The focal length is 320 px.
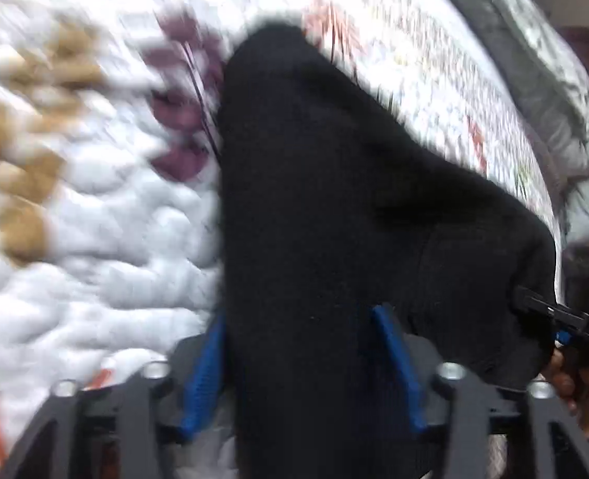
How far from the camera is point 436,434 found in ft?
0.199

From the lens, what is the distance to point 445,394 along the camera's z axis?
6.7 centimetres

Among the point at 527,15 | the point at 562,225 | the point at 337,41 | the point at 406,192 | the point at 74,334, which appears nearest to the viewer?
the point at 74,334

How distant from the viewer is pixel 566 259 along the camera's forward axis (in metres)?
0.740

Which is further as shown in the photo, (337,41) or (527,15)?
(527,15)

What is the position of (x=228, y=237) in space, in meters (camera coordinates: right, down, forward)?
(-0.023, -0.001, 0.109)

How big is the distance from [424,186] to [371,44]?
0.154 m

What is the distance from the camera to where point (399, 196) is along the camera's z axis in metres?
0.140

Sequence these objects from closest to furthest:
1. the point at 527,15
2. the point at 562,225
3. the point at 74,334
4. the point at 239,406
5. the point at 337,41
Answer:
1. the point at 74,334
2. the point at 239,406
3. the point at 337,41
4. the point at 527,15
5. the point at 562,225

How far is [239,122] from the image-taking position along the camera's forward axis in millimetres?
114

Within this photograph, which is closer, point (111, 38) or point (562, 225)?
point (111, 38)

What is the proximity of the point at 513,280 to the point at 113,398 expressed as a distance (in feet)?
0.768

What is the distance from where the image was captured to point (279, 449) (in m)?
0.088

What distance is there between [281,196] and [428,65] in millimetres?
303

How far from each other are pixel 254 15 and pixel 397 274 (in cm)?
15.3

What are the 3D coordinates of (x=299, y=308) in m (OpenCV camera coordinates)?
(0.002, 0.023, 0.104)

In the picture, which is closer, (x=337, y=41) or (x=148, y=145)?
(x=148, y=145)

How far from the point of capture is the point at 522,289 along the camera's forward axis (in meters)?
0.193

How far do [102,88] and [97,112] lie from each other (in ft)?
0.033

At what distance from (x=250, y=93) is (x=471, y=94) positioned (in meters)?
0.433

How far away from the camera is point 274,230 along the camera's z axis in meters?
0.107

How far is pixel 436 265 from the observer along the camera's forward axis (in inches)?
5.90

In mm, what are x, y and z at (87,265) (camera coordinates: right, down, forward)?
(-62, 8, 81)
